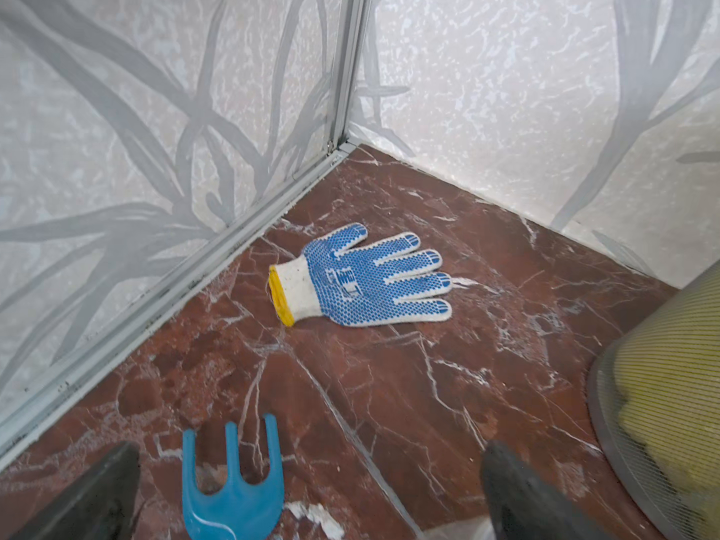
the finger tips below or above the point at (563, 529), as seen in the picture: above
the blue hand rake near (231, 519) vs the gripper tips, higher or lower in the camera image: lower
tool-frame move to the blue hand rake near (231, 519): left 5.7 cm, down 16.0 cm, forward 7.2 cm
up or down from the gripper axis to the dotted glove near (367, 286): down
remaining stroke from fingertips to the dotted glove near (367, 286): 27.7 cm
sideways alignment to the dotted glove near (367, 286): right 6.2 cm
